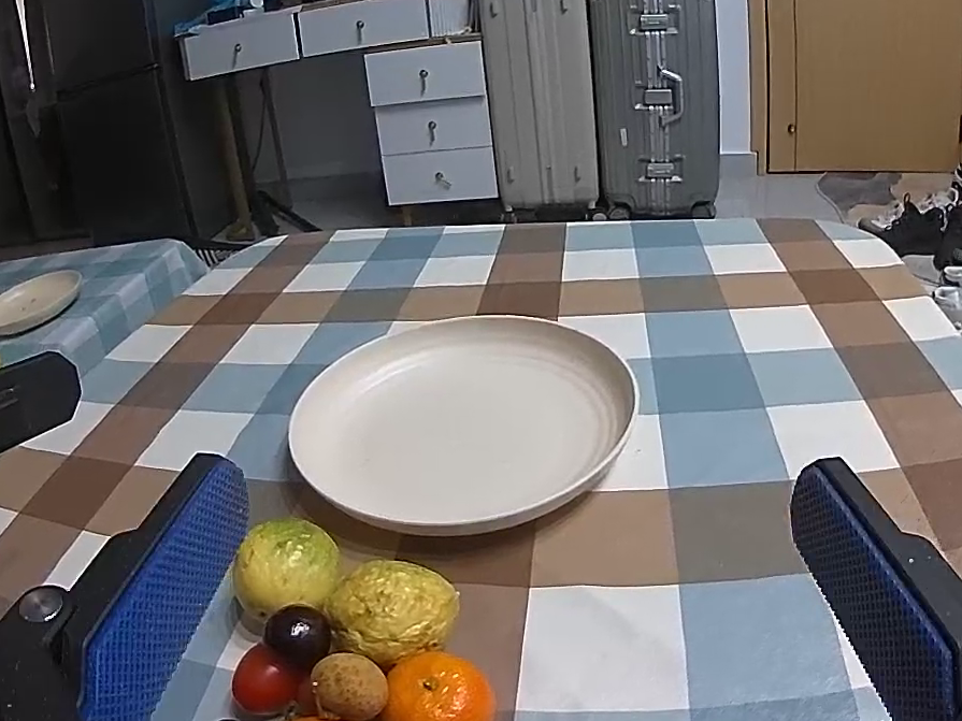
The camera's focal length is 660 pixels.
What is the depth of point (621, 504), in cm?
33.3
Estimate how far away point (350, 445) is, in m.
0.389
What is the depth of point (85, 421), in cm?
43.5
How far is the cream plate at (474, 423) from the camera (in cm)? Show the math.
Real span ≈ 20.6 cm
Edge pixels: (291, 452), (637, 400)
Span in pixels = √((637 - 291)² + (452 - 400)²) = 350 px
Distance = focal length × real span / span in pixels = 660 × 20.6 / 350 = 38.8 cm
